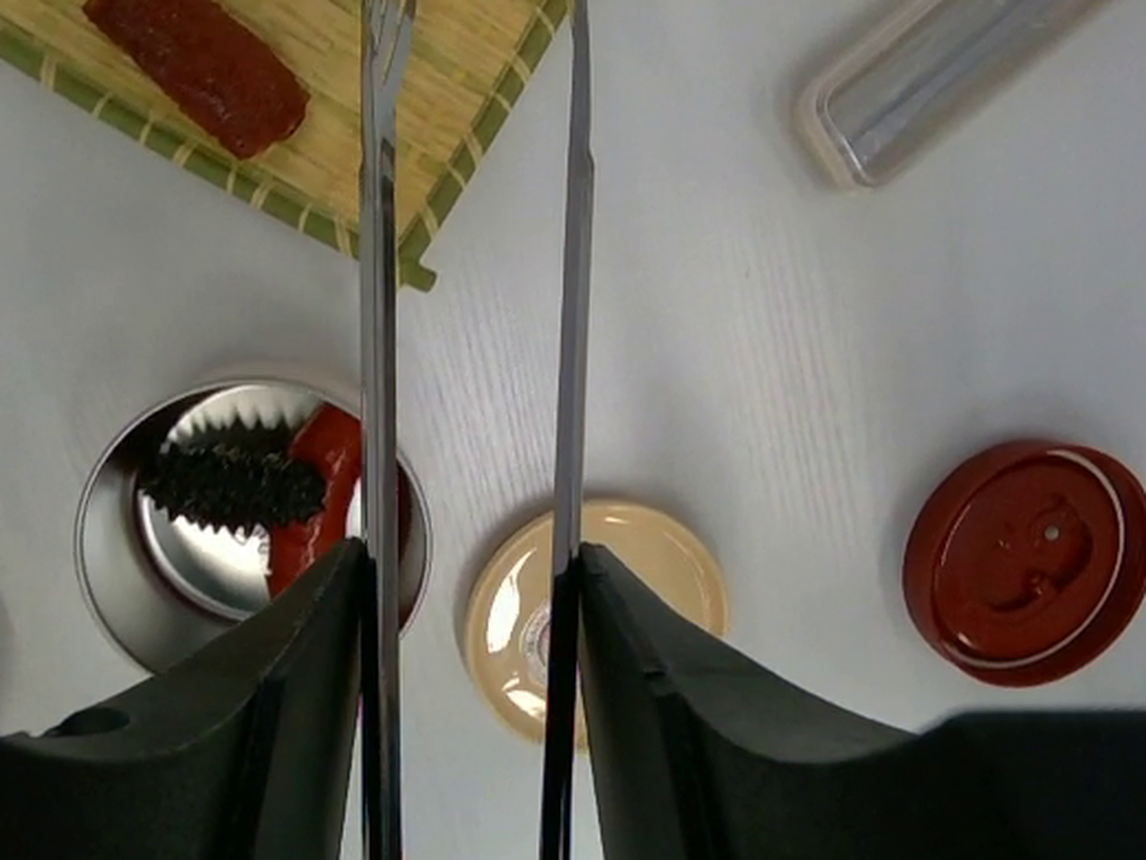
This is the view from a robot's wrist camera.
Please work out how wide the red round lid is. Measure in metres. ~0.116 meters
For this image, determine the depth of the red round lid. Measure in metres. ~0.397 meters
